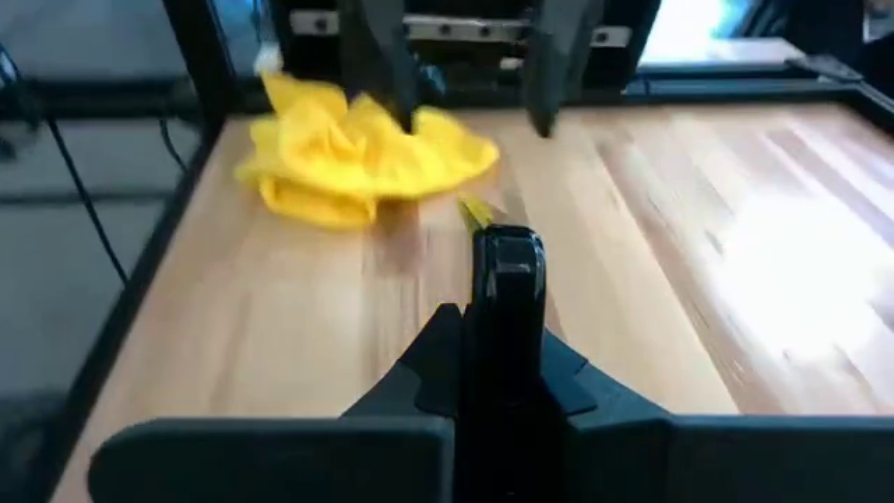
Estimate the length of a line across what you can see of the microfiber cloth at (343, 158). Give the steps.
Actual size ≈ 20.0 cm
Endpoints: (252, 137), (457, 185)
Size in the image = sqrt((457 - 252)^2 + (185 - 137)^2) = 211 px
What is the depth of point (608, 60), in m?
0.219
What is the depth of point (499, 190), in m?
0.414
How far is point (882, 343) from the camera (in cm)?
30.7
